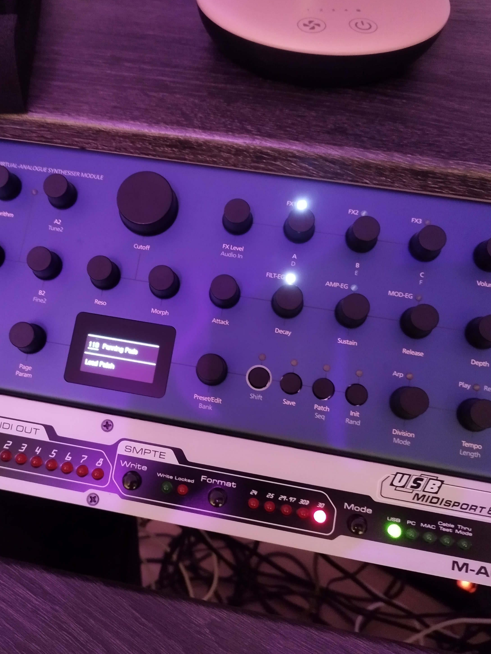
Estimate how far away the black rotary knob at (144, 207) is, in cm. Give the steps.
Opposite edges: (146, 170), (146, 235)
Physical size ≈ 3.2 cm
Size in pixels = 235 - 170 = 65 px
Focal length ≈ 630 px
Distance from the camera = focal length · physical size / size in pixels = 630 · 3.2 / 65 = 31.0 cm
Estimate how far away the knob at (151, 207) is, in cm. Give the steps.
Opposite edges: (147, 171), (147, 235)
Physical size ≈ 3.2 cm
Size in pixels = 235 - 171 = 64 px
Distance from the camera = focal length · physical size / size in pixels = 630 · 3.2 / 64 = 31.5 cm
